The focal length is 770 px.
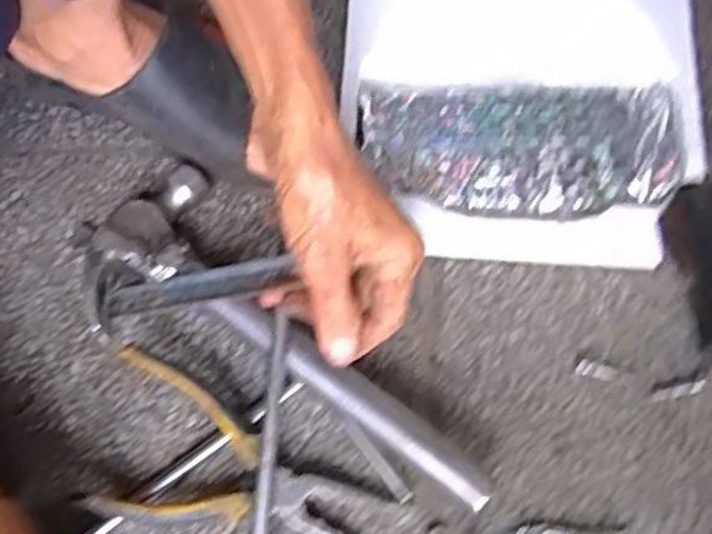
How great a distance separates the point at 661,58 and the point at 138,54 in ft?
1.094

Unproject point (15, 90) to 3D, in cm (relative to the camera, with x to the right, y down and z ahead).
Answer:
(-24.9, -12.9, 54.9)

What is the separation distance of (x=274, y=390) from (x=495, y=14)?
293 mm

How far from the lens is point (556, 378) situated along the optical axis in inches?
19.18

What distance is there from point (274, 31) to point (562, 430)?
28.7 cm

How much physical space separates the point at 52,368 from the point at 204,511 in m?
0.141

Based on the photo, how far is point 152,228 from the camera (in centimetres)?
48.6

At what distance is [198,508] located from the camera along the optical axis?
423mm

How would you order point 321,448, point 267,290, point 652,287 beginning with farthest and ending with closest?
point 652,287 → point 321,448 → point 267,290

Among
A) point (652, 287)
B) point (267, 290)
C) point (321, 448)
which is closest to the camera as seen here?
point (267, 290)

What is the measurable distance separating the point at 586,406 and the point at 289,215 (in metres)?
0.229

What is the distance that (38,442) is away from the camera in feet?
1.493

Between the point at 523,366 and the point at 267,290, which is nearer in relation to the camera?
the point at 267,290

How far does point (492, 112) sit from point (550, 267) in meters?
0.109

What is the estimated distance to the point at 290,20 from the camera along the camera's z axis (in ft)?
1.198

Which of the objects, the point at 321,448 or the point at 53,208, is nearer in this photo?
the point at 321,448

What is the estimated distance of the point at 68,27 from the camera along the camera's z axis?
42.6 cm

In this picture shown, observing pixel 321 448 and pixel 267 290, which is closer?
pixel 267 290

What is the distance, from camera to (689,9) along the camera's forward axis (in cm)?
53.0

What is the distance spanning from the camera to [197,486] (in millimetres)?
451

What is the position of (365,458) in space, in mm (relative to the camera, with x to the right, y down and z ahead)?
(5, 115, 460)

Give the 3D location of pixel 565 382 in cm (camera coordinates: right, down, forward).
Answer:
(12.8, 7.1, 48.6)

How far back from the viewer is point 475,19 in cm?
53.6
